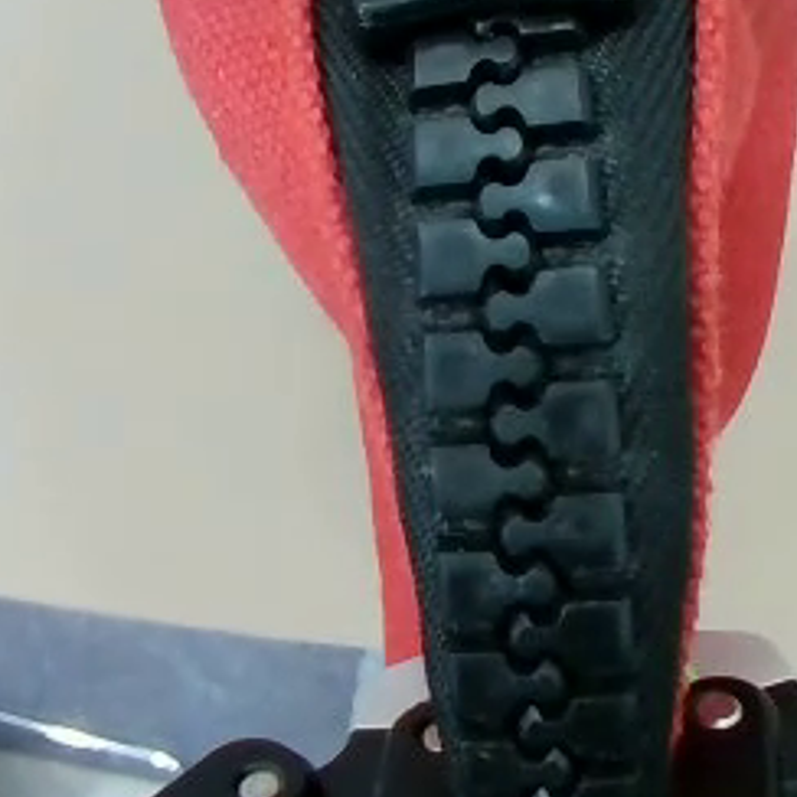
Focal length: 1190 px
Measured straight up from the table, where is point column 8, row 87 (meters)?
approx. 0.000 metres

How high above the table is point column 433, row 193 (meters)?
approx. 0.326 metres

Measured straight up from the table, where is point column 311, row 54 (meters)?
approx. 0.311 metres

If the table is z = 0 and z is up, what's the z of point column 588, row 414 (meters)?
approx. 0.330 metres

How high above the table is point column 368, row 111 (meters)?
approx. 0.317 metres

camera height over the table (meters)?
approx. 0.404 metres

